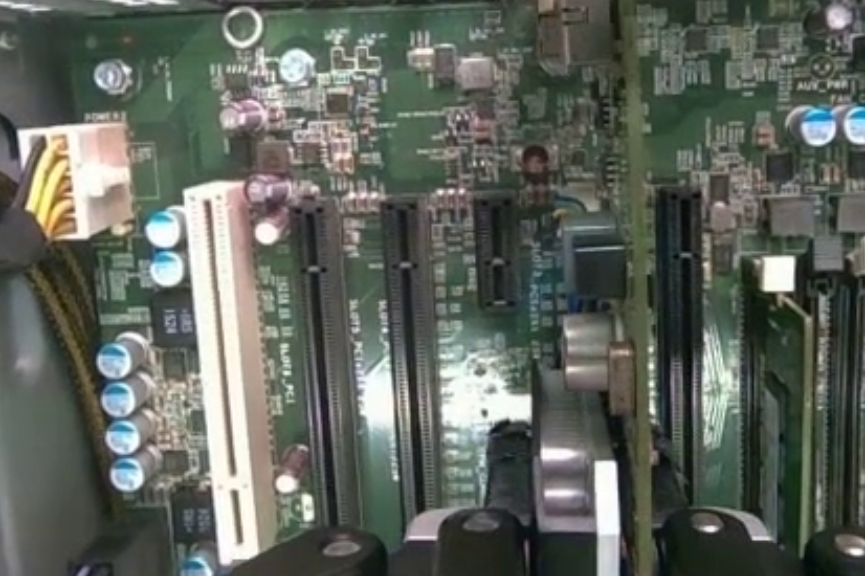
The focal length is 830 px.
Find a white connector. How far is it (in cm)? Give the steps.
Pixel: (99, 147)
Opposite edges: (72, 124), (81, 237)
Apparent size = √((81 − 72)² + (237 − 124)²) = 113 px
Physical size ≈ 2.3 cm
Distance from the camera = focal length × physical size ÷ apparent size = 830 × 2.3 ÷ 113 = 16.9 cm
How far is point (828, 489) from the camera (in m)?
0.195
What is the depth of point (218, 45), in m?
0.183
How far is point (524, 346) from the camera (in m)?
0.192
